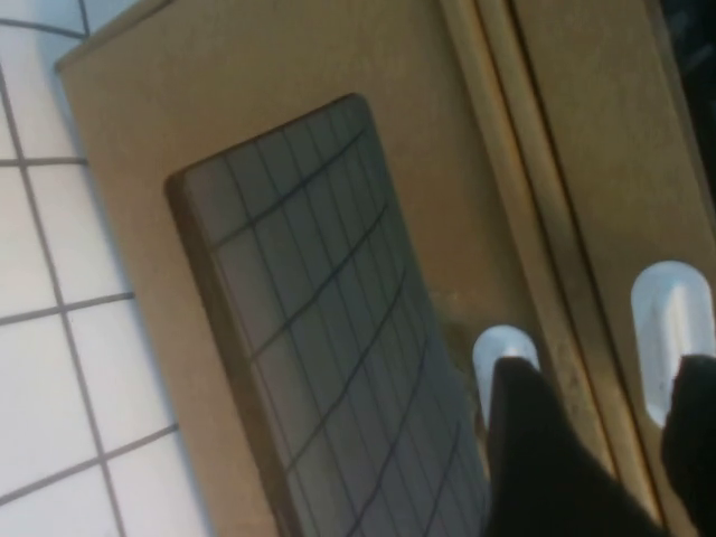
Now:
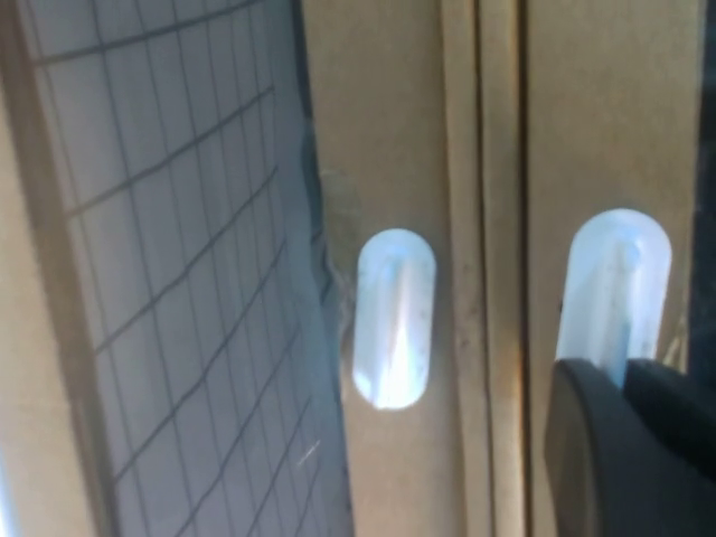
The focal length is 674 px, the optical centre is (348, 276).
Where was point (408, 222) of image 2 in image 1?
[503, 318]
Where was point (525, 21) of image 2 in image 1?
[554, 154]
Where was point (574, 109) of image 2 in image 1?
[610, 207]
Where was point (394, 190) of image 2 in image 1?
[487, 296]
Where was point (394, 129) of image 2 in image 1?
[475, 251]
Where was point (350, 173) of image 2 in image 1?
[450, 290]
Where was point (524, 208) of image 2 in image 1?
[593, 290]
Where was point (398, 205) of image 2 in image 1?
[493, 307]
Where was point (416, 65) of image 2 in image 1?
[481, 202]
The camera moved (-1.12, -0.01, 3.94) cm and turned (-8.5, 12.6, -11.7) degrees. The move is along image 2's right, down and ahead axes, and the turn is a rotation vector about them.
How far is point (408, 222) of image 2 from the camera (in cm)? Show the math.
Match in image 1: (503, 318)
Lens distortion: small
With the camera's turn undone = (503, 318) rotated by (8.5, -12.6, 11.7) degrees = (352, 233)
Disparity in x = 352 - 408 = -56 px
Pixels from centre = 352 - 348 = 4 px
Depth = (focal length × move right - pixels from centre × move ahead) / disparity = (674 × (-1.12) - 4 × 3.94) / (-56) = (-754.88 - 15.76) / (-56) = -770.64 / (-56) = 13.8 cm
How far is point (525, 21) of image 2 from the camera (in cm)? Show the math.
Match in image 1: (554, 154)
Lens distortion: small
With the camera's turn undone = (554, 154) rotated by (8.5, -12.6, 11.7) degrees = (435, 85)
Disparity in x = 435 - 525 = -90 px
Pixels from centre = 435 - 348 = 87 px
Depth = (focal length × move right - pixels from centre × move ahead) / disparity = (674 × (-1.12) - 87 × 3.94) / (-90) = (-754.88 - 342.78) / (-90) = -1097.66 / (-90) = 12.2 cm
